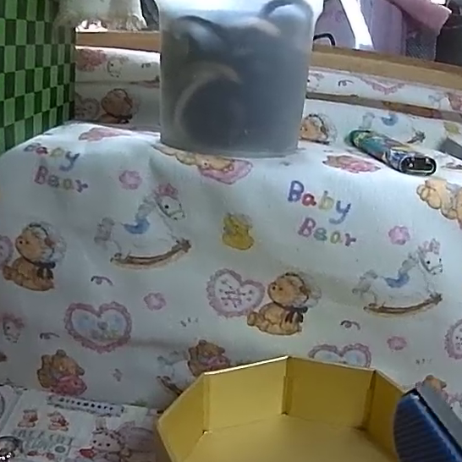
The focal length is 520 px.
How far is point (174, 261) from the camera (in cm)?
25.5
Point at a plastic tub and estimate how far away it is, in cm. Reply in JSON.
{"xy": [239, 13], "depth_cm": 22.4}
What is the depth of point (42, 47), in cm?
26.6
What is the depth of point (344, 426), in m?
0.257
